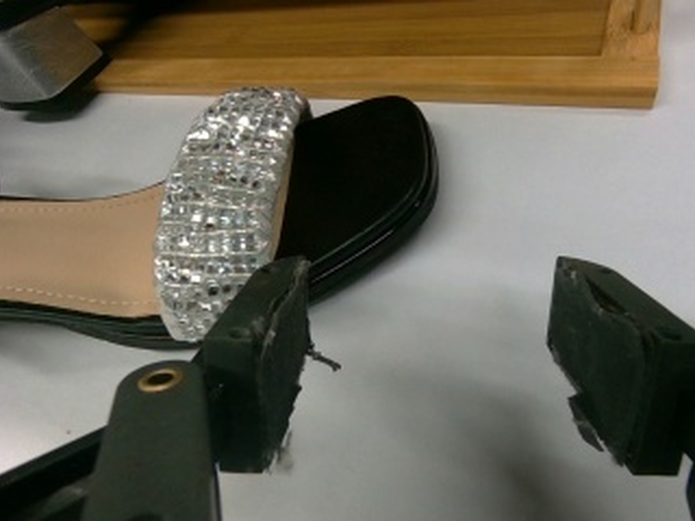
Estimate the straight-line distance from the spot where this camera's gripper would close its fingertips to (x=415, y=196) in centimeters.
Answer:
4.8

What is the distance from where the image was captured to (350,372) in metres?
0.141

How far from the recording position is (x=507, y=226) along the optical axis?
15.5cm

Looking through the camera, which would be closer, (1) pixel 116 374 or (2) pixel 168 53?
(1) pixel 116 374

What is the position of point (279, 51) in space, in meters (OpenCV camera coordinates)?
(-0.037, -0.114, 0.260)

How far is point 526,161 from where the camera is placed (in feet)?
0.553

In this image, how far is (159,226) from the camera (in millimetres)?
131

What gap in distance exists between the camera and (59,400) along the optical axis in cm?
16.6

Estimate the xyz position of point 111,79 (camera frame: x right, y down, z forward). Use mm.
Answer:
(-136, -105, 285)

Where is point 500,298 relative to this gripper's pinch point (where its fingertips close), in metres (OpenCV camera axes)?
(0.028, 0.005, 0.029)

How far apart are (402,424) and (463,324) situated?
0.112ft

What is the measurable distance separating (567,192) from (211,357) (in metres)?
0.133

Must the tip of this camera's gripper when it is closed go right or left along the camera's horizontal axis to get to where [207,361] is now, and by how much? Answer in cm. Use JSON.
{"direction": "left", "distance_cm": 3.9}

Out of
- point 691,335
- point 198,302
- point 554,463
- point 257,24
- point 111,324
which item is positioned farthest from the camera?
point 257,24

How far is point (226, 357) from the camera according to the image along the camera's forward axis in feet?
0.228

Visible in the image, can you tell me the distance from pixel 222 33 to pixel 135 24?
0.087 metres

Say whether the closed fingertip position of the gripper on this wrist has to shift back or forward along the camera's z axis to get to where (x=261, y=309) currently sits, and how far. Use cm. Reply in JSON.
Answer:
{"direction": "back", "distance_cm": 3.3}

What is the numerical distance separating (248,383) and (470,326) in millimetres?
85

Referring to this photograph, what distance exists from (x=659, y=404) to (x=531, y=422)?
57 millimetres

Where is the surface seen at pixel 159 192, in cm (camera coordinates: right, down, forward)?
(-6.7, -2.5, 17.7)

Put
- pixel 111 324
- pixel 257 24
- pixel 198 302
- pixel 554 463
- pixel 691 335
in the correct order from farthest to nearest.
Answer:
pixel 257 24
pixel 111 324
pixel 198 302
pixel 554 463
pixel 691 335

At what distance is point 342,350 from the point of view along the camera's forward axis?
0.478ft

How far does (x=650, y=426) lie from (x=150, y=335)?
0.135 m

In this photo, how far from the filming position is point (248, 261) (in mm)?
128

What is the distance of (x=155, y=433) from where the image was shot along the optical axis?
0.189ft

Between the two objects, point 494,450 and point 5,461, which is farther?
point 5,461

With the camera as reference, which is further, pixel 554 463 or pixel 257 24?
pixel 257 24
